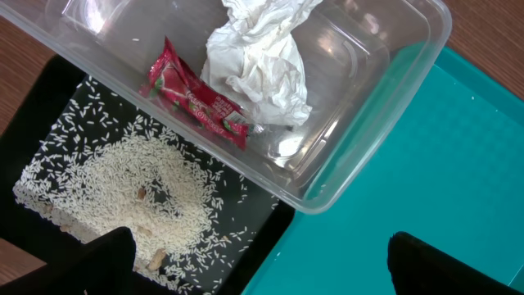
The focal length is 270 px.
gap between jaw tips and the red sauce packet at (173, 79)? -> Around 20.3 centimetres.
how much left or right till im lined up with the black tray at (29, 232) -> Left: 25.3 centimetres.
In the direction the gripper is pointing, how far off is the black tray? -> Around 14.5 centimetres.
